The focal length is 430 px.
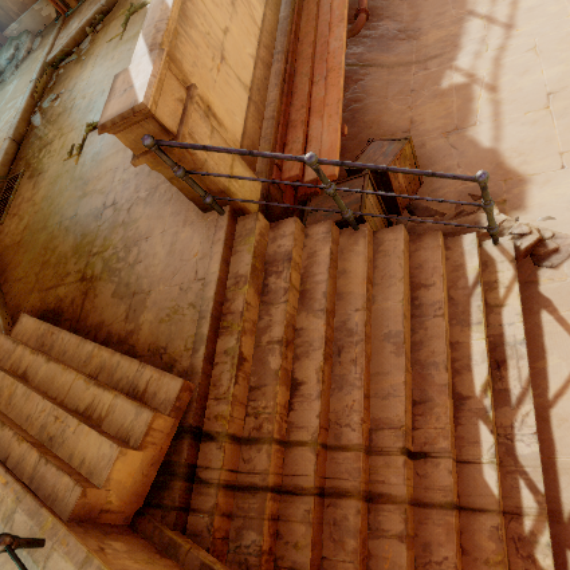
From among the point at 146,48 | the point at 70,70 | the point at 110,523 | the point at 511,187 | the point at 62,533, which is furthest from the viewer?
the point at 70,70

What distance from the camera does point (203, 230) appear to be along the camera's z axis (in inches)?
168

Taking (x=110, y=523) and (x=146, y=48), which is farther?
(x=146, y=48)

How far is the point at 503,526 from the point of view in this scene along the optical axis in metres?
2.95

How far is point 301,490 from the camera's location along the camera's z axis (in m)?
3.04

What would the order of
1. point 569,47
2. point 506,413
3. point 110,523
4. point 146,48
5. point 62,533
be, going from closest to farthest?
point 62,533, point 110,523, point 506,413, point 146,48, point 569,47

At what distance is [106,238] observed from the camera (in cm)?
517

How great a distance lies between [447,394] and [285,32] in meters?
4.85

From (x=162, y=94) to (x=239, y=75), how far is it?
61.3 inches

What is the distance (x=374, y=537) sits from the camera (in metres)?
2.92

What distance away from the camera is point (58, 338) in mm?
4456

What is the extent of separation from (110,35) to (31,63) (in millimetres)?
2483

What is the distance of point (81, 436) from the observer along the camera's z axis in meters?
3.16

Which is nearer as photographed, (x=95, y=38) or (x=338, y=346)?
(x=338, y=346)

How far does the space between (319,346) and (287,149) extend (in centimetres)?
251

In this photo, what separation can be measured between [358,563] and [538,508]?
141cm

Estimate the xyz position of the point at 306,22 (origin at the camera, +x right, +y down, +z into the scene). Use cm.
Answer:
(30, -337, 608)

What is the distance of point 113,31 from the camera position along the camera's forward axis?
27.3 ft

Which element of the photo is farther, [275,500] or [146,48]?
[146,48]

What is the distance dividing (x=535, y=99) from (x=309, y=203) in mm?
3177

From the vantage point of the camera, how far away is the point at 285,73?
5.63 meters

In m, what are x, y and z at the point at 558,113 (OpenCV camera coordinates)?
(3.23, -1.98, 5.26)

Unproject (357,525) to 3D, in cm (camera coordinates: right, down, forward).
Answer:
(52, 173, 288)
